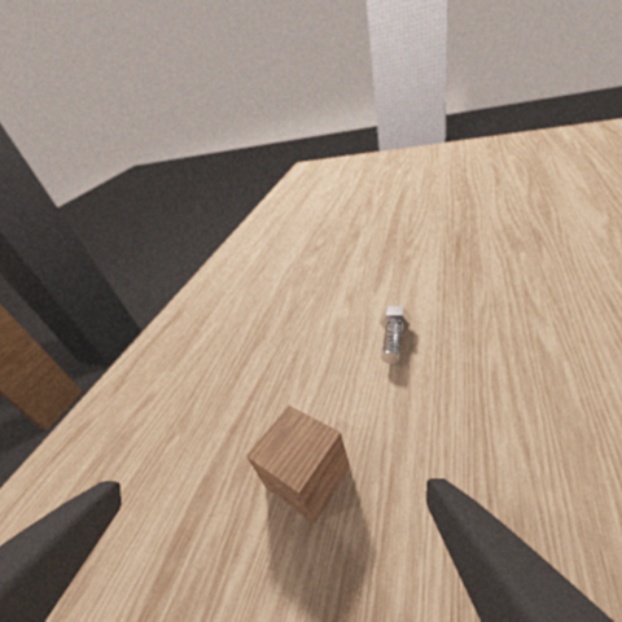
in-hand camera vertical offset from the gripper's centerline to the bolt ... up by 38mm
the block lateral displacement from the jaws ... right by 9mm
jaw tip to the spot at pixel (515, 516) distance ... 113mm
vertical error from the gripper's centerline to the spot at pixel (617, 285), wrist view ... up by 67mm
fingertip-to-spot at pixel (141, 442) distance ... 149mm
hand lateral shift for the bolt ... right by 75mm
